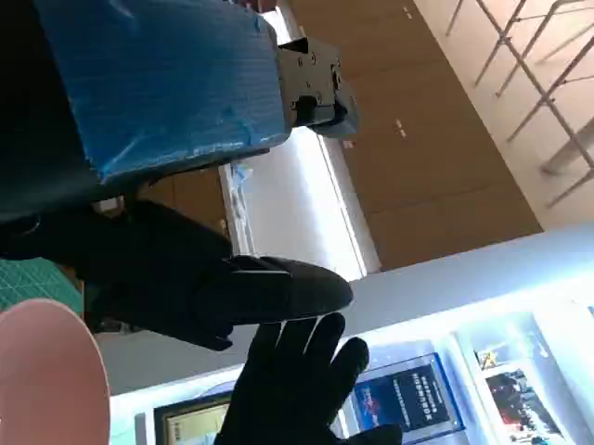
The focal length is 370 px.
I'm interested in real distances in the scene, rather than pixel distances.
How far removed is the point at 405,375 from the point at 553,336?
50.1cm

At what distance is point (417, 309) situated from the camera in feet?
3.31

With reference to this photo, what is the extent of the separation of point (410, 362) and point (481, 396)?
212 mm

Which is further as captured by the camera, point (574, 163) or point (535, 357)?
point (574, 163)

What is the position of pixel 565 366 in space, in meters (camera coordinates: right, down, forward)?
(0.843, 0.444, 1.125)

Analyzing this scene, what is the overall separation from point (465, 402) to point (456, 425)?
0.234ft

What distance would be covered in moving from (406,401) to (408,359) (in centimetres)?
12.5

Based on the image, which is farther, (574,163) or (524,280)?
(574,163)

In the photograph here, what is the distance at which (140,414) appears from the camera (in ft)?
3.52

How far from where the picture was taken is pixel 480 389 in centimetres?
106.6

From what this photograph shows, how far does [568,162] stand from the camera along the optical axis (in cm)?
251.7

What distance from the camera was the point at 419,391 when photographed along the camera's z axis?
3.653 ft

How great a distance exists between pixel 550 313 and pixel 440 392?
46.5cm

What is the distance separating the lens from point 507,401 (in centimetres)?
107.9

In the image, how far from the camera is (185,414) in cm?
102.0

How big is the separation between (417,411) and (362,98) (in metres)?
1.71

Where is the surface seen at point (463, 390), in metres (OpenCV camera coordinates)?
(0.511, 0.506, 1.099)

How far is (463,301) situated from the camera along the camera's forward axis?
40.14 inches

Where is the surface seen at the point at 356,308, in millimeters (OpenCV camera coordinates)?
(170, 232, 1011)

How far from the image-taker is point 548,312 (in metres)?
1.20
